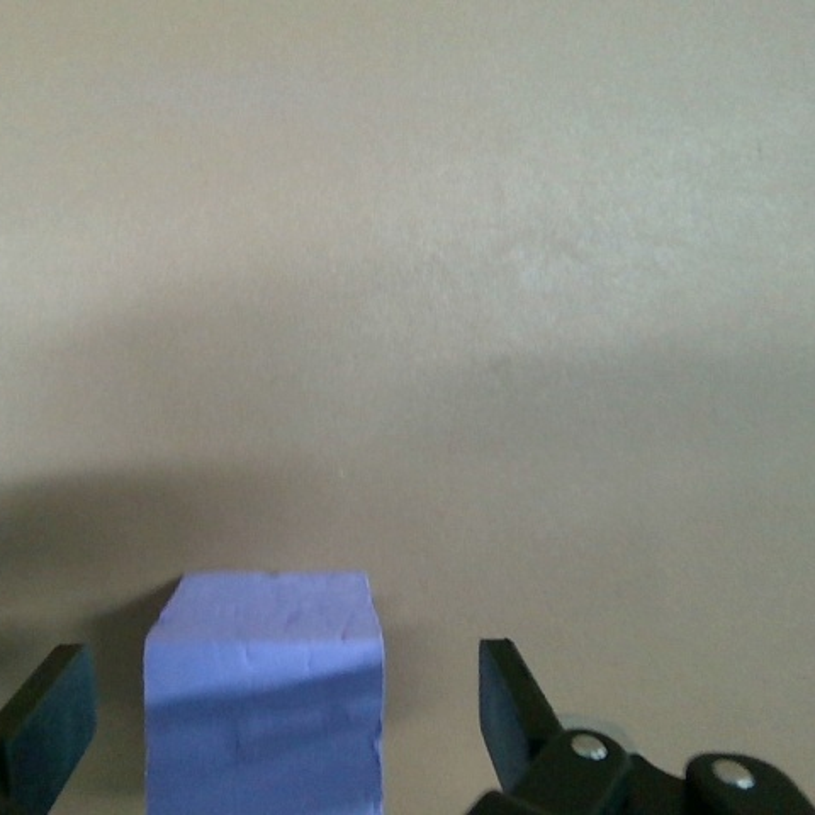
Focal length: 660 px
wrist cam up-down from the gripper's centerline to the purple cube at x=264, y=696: Down: 0.9 cm
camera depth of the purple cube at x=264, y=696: 15.8 cm
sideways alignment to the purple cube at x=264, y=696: Left: 0.6 cm
